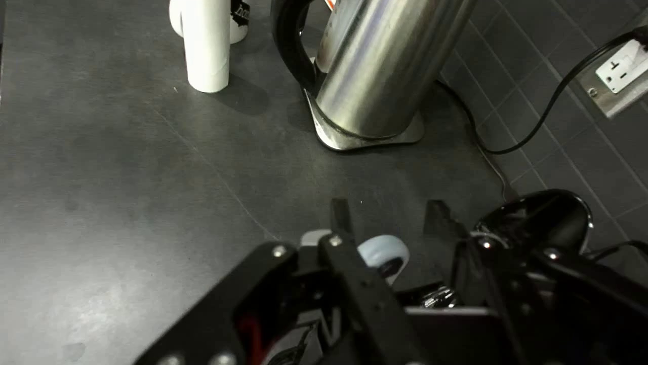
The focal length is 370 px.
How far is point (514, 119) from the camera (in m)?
0.519
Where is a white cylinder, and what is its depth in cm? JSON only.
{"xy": [212, 49], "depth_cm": 43.8}
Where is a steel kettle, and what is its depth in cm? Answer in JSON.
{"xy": [390, 37], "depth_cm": 38.5}
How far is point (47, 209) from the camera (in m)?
0.372
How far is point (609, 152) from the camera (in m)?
0.413
